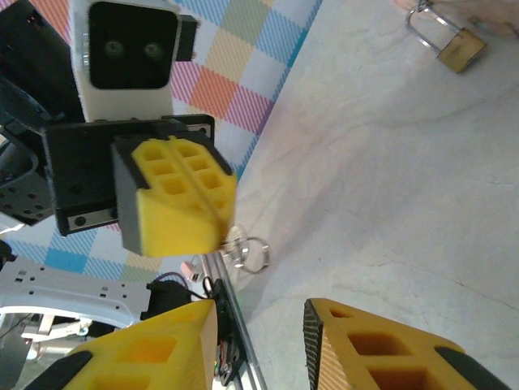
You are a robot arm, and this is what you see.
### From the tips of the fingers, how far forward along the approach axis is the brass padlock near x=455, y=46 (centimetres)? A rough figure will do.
I'd say 25 centimeters.

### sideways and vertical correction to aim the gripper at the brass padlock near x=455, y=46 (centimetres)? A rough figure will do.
18 centimeters right and 7 centimeters up, roughly.

